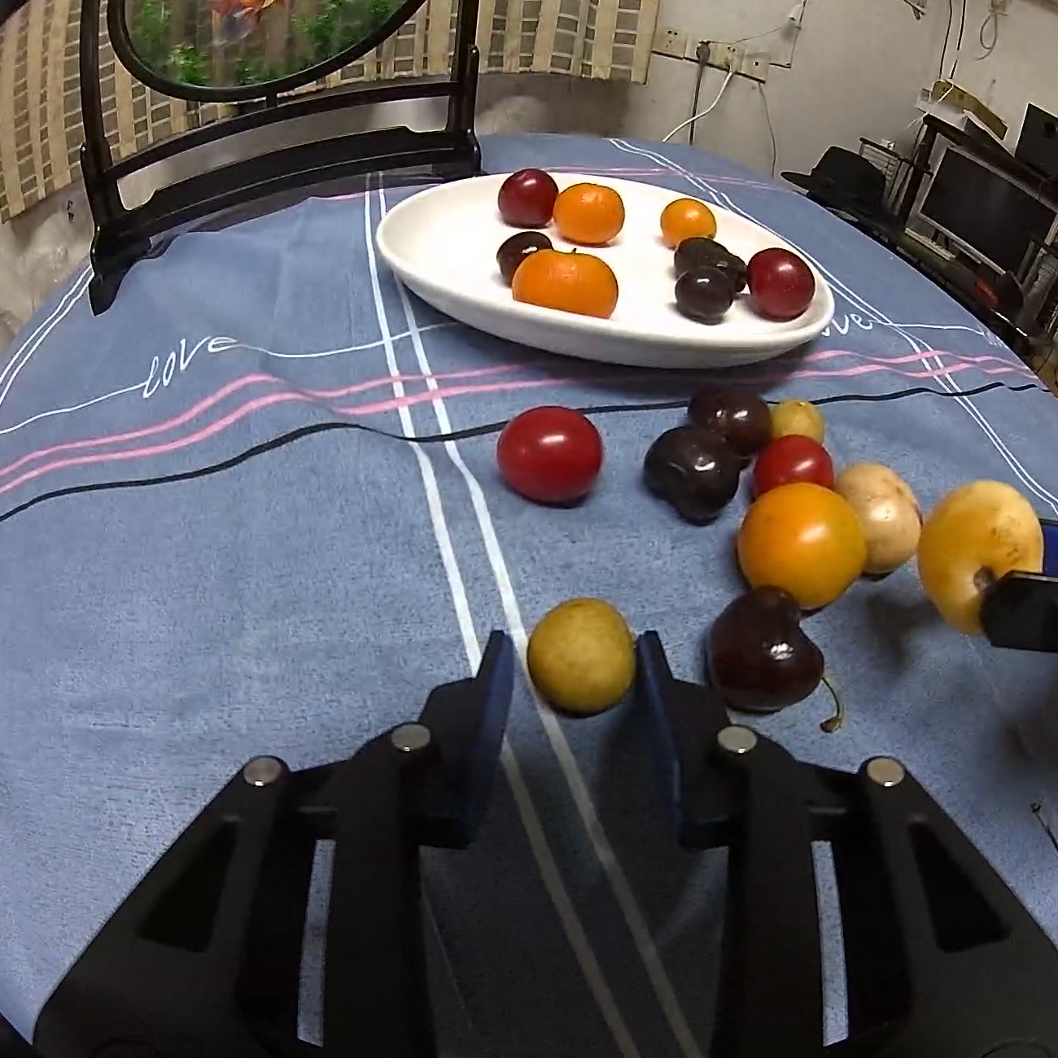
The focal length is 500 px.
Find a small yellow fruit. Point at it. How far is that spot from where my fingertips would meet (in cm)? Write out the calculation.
Where the fingertips would meet: at (570, 646), depth ≈ 13.1 cm
Small yellow fruit: at (582, 656), depth ≈ 10.9 cm
Ahead = object depth - fingertip depth = 10.9 - 13.1 = -2.2 cm
Right of the fingertips ≈ 0.3 cm
Down from the fingertips ≈ -0.3 cm
Distance = √(ahead² + right² + down²) = √((-2.2)² + 0.3² + (-0.3)²) = 2.2 cm
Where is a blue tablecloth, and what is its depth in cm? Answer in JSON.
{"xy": [247, 570], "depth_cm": 13.1}
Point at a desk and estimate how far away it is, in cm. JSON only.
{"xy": [165, 570], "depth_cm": 12.4}
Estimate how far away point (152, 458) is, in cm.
15.0
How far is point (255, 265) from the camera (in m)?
0.250
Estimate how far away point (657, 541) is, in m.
0.157
